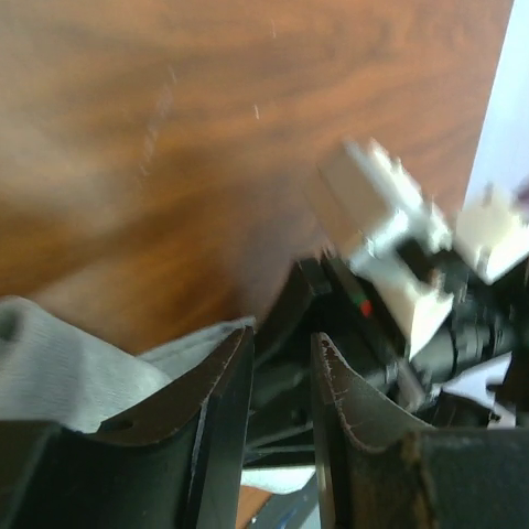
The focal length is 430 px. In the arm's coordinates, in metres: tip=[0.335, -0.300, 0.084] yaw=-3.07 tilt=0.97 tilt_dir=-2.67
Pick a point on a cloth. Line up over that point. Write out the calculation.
Cloth: at (19, 364)
Where the gripper would land: (149, 274)
Offset right in the picture ≈ -0.058 m
Offset up in the picture ≈ -0.005 m
Picture right, in the arm's axes = (cos(yaw), sin(yaw)) = (cos(-3.07), sin(-3.07)) = (-0.997, -0.072)
Picture up, in the arm's axes = (-sin(yaw), cos(yaw)) = (0.072, -0.997)
Move = offset right × picture right + offset up × picture up = -0.058 × (-0.997, -0.072) + (-0.005) × (0.072, -0.997) = (0.057, 0.009) m
New position = tip + move = (0.335, -0.300) + (0.057, 0.009) = (0.392, -0.291) m
Distance to move = √(0.057² + 0.009²) = 0.058 m
Lined up already (within 0.02 m)? 0.058 ≥ 0.02, so no
